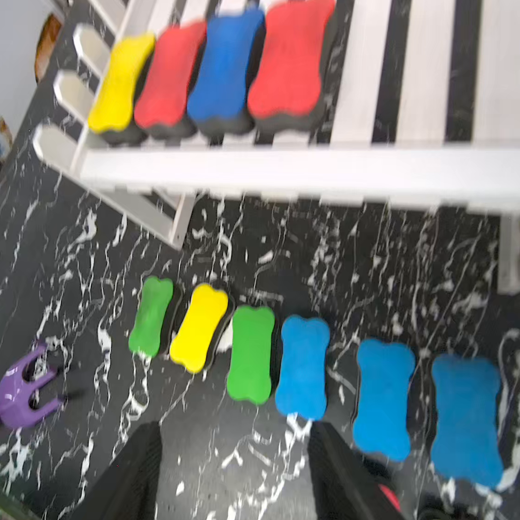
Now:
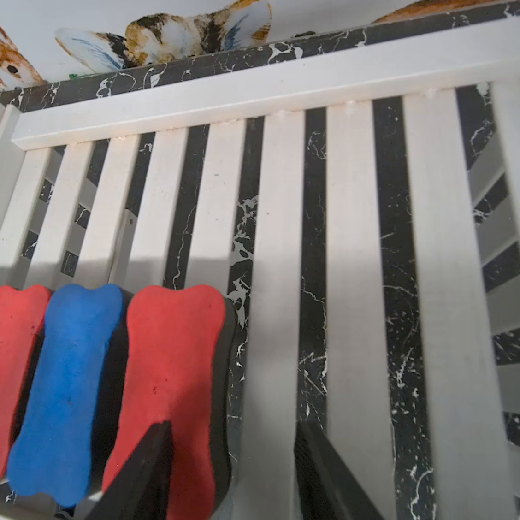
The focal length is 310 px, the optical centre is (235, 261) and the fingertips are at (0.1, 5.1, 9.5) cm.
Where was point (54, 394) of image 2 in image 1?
[217, 65]
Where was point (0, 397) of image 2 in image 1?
[177, 78]
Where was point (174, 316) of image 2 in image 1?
[299, 11]
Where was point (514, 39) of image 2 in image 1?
out of view
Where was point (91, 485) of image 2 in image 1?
[245, 101]
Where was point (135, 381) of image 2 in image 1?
[270, 47]
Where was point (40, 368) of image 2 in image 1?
[206, 55]
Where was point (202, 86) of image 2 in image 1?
out of view
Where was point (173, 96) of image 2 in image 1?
out of view
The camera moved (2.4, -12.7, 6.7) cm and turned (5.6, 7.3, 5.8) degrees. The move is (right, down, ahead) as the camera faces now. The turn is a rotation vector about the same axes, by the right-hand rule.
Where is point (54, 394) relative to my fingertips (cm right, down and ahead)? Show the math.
In image 1: (217, 65)
Lens distortion: small, but non-square pixels can throw off triangulation
Estimated depth: about 11.2 cm
Right of the camera: about -6.5 cm
Down from the camera: about 4.5 cm
Offset = (right, down, depth) - fingertips = (-6.5, 4.5, 11.2) - (0.1, 5.1, 9.5) = (-6.6, -0.6, 1.7) cm
Between the fingers? no
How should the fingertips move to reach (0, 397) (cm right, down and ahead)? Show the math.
In image 1: (177, 78)
Lens distortion: small, but non-square pixels can throw off triangulation
Estimated depth: about 12.0 cm
Right of the camera: about -9.1 cm
Down from the camera: about 4.9 cm
Offset = (right, down, depth) - fingertips = (-9.1, 4.9, 12.0) - (0.1, 5.1, 9.5) = (-9.2, -0.2, 2.5) cm
Between the fingers? no
